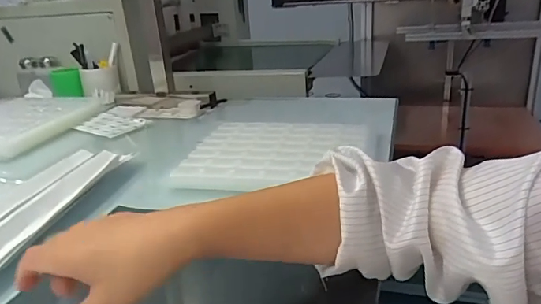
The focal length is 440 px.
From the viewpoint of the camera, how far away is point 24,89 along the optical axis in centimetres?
128.0

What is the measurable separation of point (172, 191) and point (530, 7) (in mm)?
1587

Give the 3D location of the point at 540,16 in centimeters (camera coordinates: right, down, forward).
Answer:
(99.2, -49.7, 162.1)

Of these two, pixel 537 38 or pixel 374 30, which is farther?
pixel 374 30

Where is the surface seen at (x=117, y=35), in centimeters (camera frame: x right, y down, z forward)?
(-42.5, -32.2, 122.3)

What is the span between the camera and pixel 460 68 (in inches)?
68.85

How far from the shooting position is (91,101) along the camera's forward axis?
1.038m

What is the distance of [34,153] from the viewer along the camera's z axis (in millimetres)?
817

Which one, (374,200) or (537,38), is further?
(537,38)

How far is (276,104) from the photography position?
1044mm

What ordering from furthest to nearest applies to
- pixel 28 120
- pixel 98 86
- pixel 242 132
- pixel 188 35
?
pixel 188 35 → pixel 98 86 → pixel 28 120 → pixel 242 132

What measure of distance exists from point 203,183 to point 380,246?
0.968 feet

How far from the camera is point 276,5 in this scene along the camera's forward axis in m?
1.869

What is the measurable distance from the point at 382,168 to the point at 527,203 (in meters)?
0.121

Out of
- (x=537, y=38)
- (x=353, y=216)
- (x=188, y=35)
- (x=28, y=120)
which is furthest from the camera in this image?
(x=188, y=35)

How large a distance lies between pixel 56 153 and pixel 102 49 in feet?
1.756

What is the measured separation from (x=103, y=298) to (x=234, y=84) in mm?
931

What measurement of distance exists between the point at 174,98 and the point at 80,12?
1.160ft

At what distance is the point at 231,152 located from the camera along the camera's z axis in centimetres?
66.3

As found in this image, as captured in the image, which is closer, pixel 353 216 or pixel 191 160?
pixel 353 216

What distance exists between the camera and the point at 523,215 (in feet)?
0.928

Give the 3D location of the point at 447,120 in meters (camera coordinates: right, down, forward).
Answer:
(0.699, -0.126, 1.743)

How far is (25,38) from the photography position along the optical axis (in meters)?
1.280
